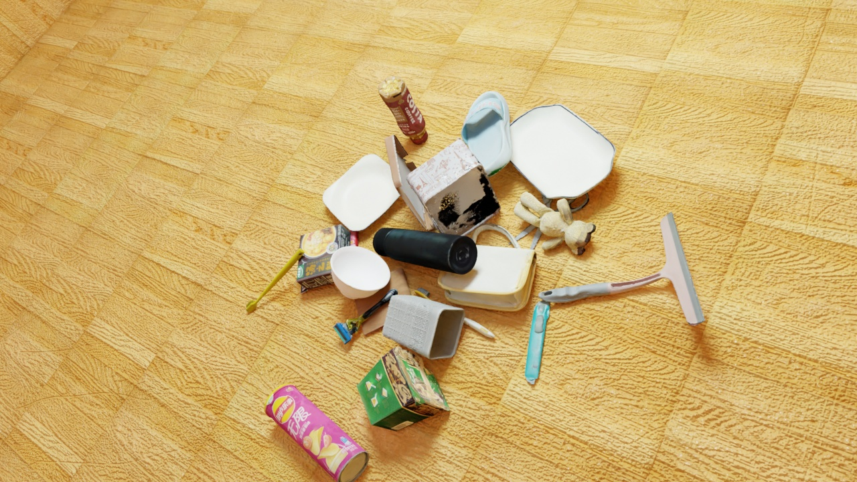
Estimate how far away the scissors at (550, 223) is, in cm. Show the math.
Edges: (521, 194), (584, 251)
True span across the line of sight: about 16.1 cm
Span in the image = sqrt((584 - 521)^2 + (251 - 194)^2) = 85 px
Focal length: about 610 px
Depth = focal length * true span / span in the image = 610 * 16.1 / 85 = 115.5 cm
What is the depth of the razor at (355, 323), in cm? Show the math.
Edges: (336, 333), (397, 293)
True span across the line of sight: about 14.0 cm
Span in the image = sqrt((397 - 336)^2 + (333 - 293)^2) = 73 px
Depth = focal length * true span / span in the image = 610 * 14.0 / 73 = 117.0 cm
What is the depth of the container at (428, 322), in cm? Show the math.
Edges: (385, 316), (459, 337)
True span across the line of sight: about 13.6 cm
Span in the image = sqrt((459 - 385)^2 + (337 - 316)^2) = 77 px
Depth = focal length * true span / span in the image = 610 * 13.6 / 77 = 107.7 cm
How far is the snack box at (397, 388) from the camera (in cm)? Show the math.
Edges: (362, 401), (433, 374)
True span across the line of sight: about 12.9 cm
Span in the image = sqrt((433 - 362)^2 + (401 - 374)^2) = 76 px
Depth = focal length * true span / span in the image = 610 * 12.9 / 76 = 103.5 cm
